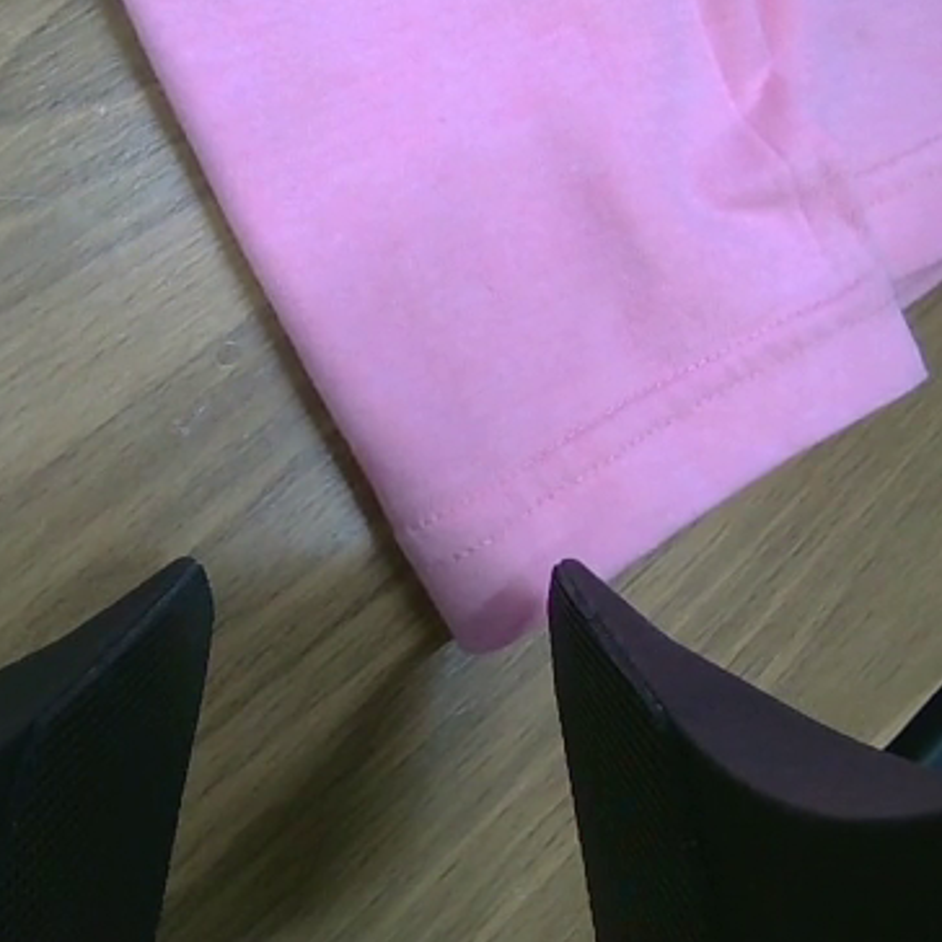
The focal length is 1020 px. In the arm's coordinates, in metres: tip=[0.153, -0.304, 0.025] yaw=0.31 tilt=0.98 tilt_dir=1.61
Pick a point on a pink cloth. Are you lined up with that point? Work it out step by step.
Pink cloth: pixel (591, 128)
Spot straight below the gripper: (346, 579)
Offset right in the image ≈ 0.041 m
Offset up in the image ≈ 0.075 m
Image right, in the arm's axes = (cos(yaw), sin(yaw)) = (cos(0.31), sin(0.31)) = (0.952, 0.305)
Image up, in the arm's axes = (-sin(yaw), cos(yaw)) = (-0.305, 0.952)
Move = offset right · image right + offset up · image up = 0.041 · (0.952, 0.305) + 0.075 · (-0.305, 0.952) = (0.016, 0.084) m
Goal = tip + move = (0.153, -0.304) + (0.016, 0.084) = (0.169, -0.220) m
Distance to move = √(0.016² + 0.084²) = 0.086 m
Lined up (within 0.02 m)? 0.086 ≥ 0.02, so no
